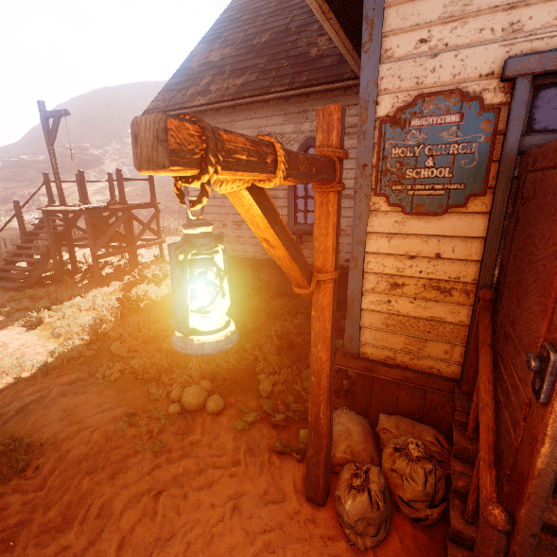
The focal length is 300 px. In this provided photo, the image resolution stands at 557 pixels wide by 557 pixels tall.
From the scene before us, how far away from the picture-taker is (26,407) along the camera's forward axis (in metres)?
4.19

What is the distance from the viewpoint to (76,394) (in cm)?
443

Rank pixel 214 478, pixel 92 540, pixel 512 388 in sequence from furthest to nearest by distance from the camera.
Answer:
pixel 214 478 > pixel 92 540 > pixel 512 388

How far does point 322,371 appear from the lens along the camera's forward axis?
8.16ft

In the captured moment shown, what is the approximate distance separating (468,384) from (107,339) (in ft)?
20.3

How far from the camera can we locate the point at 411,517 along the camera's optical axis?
269 cm

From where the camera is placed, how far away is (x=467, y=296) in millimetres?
2911

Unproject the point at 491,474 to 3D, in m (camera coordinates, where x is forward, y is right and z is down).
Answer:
(1.96, 1.34, 1.24)

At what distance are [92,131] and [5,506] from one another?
7176cm

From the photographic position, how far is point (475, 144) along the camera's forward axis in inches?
101

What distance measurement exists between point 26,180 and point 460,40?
57.1 metres

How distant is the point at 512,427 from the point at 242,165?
2205mm

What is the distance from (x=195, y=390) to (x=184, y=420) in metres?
0.38

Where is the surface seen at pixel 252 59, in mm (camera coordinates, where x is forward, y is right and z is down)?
(7853, -674, -5749)

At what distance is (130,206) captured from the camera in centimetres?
1014

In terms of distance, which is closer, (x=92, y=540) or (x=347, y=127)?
(x=92, y=540)

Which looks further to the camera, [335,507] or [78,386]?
[78,386]

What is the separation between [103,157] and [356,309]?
5830cm

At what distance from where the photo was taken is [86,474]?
3.19 m

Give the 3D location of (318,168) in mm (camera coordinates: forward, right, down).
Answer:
(1718, 224, -624)

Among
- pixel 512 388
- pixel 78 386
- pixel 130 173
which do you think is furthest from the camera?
pixel 130 173

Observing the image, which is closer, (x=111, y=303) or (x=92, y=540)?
(x=92, y=540)

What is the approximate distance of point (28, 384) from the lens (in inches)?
184
